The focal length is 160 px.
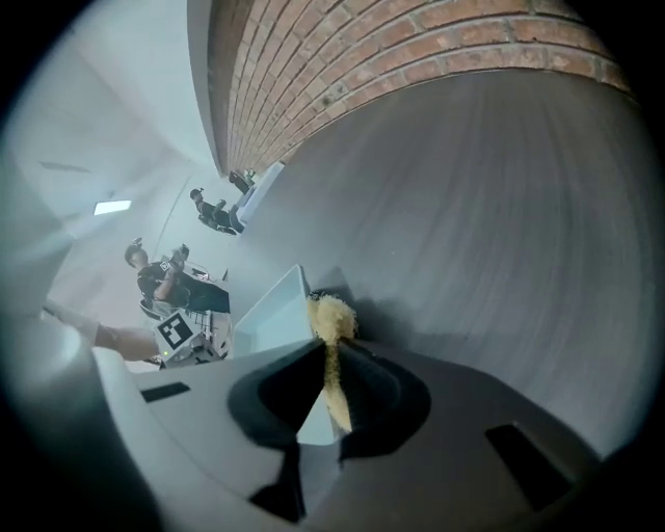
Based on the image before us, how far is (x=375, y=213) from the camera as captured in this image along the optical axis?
17.8 cm

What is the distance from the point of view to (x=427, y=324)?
10.1 centimetres

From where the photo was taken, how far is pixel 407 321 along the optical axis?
111mm

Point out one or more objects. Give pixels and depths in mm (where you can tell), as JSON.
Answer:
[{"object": "person", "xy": [156, 280]}, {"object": "sponge", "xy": [334, 318], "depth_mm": 109}]

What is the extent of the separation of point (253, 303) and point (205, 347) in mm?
137

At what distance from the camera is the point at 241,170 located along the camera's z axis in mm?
2090

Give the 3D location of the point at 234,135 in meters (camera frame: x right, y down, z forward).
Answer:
(-0.870, -1.144, 1.057)

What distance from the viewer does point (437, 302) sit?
0.102 metres

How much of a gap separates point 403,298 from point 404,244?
5.0 cm

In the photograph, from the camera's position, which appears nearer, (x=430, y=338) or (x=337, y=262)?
(x=430, y=338)

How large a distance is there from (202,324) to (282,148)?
13.944 ft

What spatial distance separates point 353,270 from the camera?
0.167 meters

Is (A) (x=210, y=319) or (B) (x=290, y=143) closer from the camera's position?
(B) (x=290, y=143)

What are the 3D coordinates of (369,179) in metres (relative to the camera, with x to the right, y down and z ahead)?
(0.057, -0.122, 0.213)

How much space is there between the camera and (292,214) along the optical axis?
353 mm

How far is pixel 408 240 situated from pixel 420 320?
72 millimetres

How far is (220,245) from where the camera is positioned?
3.656 meters

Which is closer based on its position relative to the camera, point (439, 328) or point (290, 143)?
point (439, 328)
